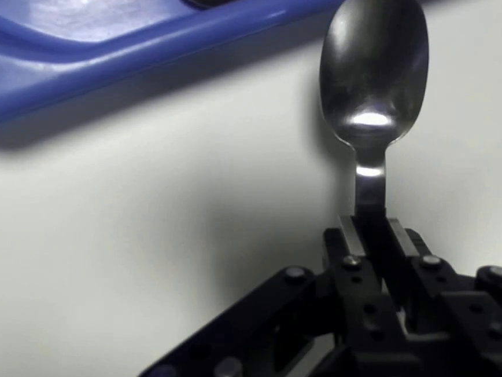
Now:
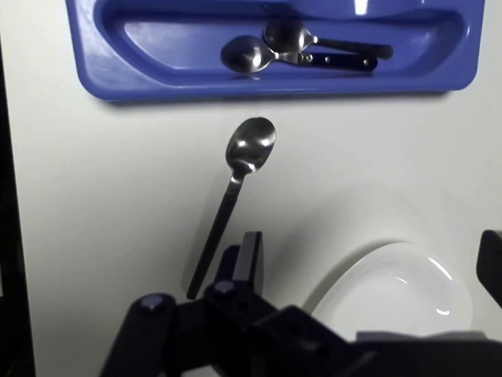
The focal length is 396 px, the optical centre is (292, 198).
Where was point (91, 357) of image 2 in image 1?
out of view
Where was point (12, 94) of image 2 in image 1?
out of view
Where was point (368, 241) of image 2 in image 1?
out of view
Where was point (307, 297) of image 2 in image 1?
hidden
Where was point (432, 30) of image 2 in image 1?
out of view
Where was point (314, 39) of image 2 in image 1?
out of view
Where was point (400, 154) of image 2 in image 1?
out of view
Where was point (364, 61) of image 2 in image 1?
out of view
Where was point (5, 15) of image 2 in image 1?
out of view
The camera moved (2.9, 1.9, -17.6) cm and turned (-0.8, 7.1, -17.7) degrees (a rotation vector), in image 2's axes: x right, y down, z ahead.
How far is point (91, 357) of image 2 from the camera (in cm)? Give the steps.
Match in image 1: out of view, so can't triangulate
Depth ≈ 38.0 cm
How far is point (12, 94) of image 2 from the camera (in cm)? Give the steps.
Match in image 1: out of view, so can't triangulate
Depth ≈ 30.4 cm
